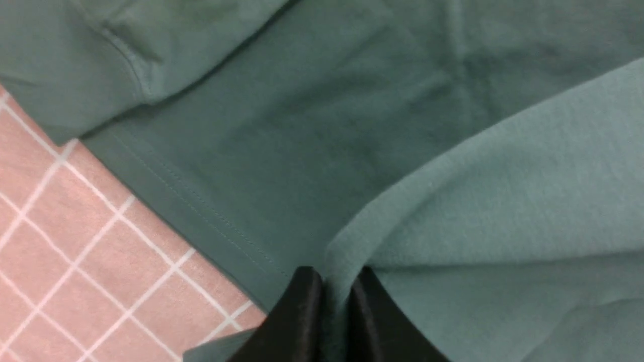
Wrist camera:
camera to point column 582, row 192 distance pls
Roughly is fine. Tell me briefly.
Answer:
Seen from the camera, point column 582, row 192 lies at a depth of 15 cm.
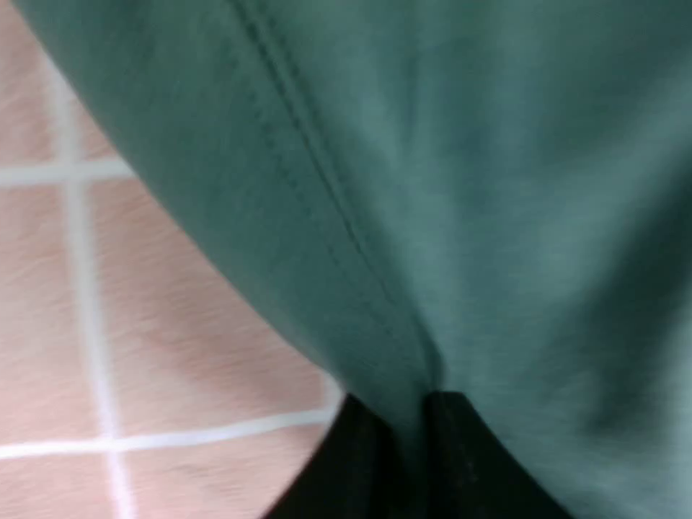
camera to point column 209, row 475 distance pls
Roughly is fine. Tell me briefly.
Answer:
Seen from the camera, point column 209, row 475 lies at a depth of 13 cm.
